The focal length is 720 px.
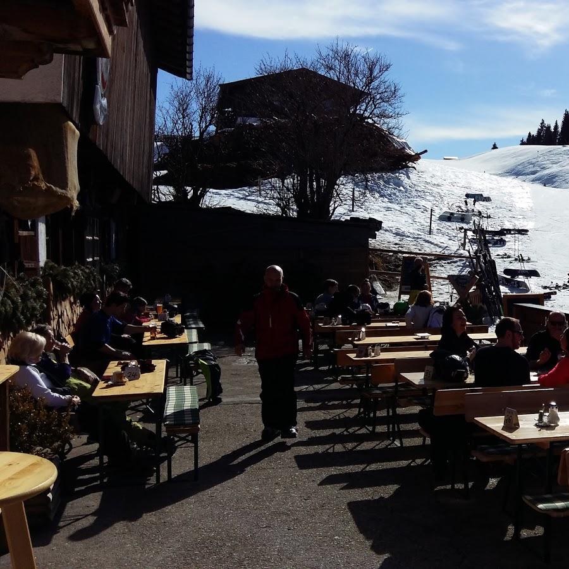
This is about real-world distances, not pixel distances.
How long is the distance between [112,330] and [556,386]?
5.51m

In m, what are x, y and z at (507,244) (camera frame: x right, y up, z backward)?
(10.97, 1.94, -35.22)

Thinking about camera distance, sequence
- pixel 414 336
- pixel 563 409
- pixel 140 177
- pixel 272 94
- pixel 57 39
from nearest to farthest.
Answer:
1. pixel 57 39
2. pixel 563 409
3. pixel 414 336
4. pixel 140 177
5. pixel 272 94

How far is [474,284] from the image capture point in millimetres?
14812

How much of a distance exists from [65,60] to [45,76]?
11.3 inches

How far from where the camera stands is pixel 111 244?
53.3 ft

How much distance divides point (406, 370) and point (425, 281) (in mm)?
8327

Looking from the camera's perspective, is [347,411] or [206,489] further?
[347,411]

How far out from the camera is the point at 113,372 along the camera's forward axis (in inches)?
260

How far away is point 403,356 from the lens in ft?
27.8

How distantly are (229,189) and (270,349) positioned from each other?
2810cm

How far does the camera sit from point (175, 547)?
193 inches

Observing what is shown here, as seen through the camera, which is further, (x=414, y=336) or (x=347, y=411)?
(x=414, y=336)

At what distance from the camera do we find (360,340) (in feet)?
32.2

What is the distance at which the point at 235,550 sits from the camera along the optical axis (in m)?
4.86

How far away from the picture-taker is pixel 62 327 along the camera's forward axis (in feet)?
31.2

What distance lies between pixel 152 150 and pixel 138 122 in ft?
17.9

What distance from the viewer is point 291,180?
1055 inches

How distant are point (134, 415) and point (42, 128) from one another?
3.59 meters

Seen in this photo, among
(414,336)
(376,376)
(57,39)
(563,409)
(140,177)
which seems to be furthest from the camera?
(140,177)

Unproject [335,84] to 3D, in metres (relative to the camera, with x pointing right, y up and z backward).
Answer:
(1.79, 7.04, -25.25)

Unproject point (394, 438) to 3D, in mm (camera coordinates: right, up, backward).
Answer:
(1134, -1592, -7418)
